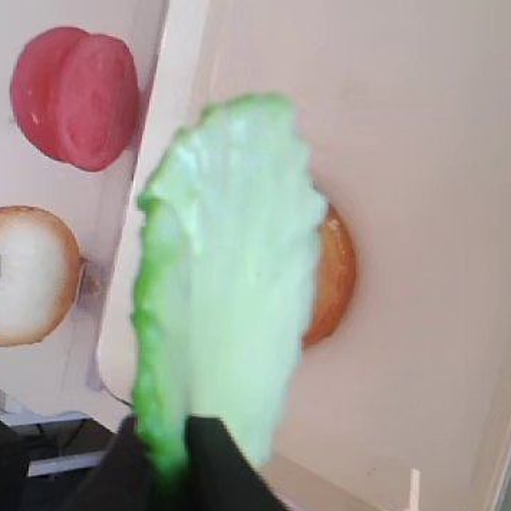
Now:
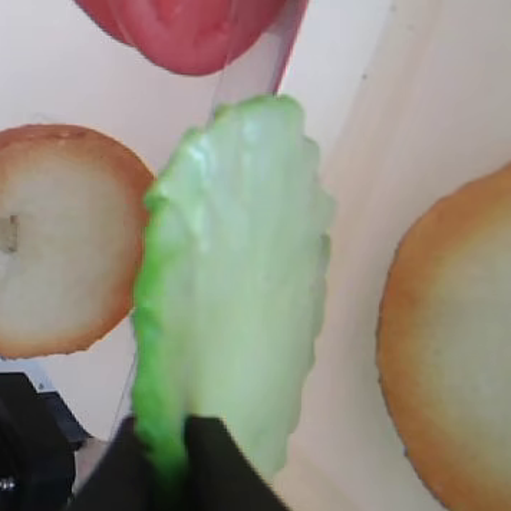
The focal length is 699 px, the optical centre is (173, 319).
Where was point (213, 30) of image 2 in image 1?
[99, 149]
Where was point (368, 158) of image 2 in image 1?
hidden
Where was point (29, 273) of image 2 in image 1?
[8, 290]
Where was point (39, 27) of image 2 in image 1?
out of view
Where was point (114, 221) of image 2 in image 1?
[52, 259]
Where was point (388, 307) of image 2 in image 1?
hidden
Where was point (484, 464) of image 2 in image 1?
hidden
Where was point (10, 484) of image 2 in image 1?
out of view
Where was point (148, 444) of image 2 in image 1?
on the gripper
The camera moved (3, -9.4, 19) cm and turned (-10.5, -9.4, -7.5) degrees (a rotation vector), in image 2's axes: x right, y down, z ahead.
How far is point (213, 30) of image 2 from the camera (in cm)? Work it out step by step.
In image 1: (99, 149)
Lens distortion: small
Corrected for the turn = (99, 149) rotated by (10.5, 9.4, 7.5) degrees = (246, 5)
Shift in x = 246 - 213 = 33 px
Pixels from centre = 246 - 173 = 73 px
Depth = (focal length × move right - pixels from centre × move ahead) / shift = (699 × 3 - 73 × 19) / 33 = (2097 - 1387) / 33 = 710 / 33 = 21.5 cm
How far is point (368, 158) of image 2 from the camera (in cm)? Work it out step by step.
In image 1: hidden, so can't triangulate
Estimated depth ≈ 21.2 cm
